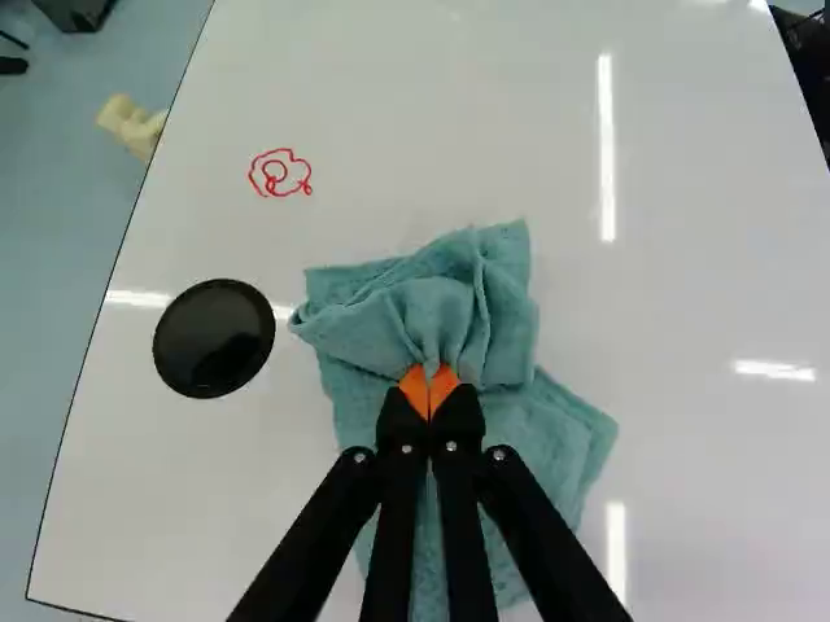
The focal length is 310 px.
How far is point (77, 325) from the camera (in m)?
1.010
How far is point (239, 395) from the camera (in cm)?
21.6
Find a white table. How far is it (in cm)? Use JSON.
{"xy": [389, 117], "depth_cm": 27.3}
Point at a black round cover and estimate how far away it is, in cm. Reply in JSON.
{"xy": [214, 338], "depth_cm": 22.6}
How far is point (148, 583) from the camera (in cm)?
18.7
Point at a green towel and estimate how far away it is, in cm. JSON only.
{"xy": [448, 324], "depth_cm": 16.5}
